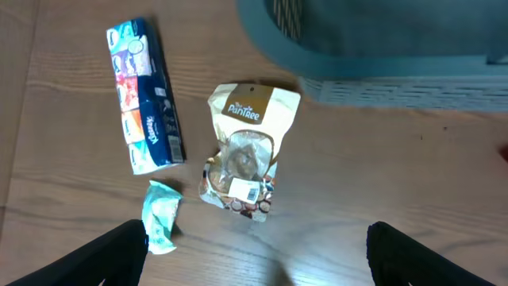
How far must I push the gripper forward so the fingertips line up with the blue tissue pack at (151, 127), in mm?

317 mm more.

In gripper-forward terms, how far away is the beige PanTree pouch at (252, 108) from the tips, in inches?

Approximately 12.5 in.

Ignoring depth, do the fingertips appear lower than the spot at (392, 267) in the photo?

No.

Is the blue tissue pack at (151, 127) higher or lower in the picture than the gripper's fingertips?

In the picture, the blue tissue pack at (151, 127) appears higher than the gripper's fingertips.

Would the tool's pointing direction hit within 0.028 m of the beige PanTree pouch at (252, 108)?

No

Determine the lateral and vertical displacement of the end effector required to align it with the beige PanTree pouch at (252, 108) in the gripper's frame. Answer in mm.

Go 5 mm left and 57 mm down.

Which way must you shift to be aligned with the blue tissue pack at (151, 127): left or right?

Left, as far as I can tell.

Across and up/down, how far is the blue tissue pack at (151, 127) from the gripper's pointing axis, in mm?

The gripper should go 171 mm left and 89 mm down.

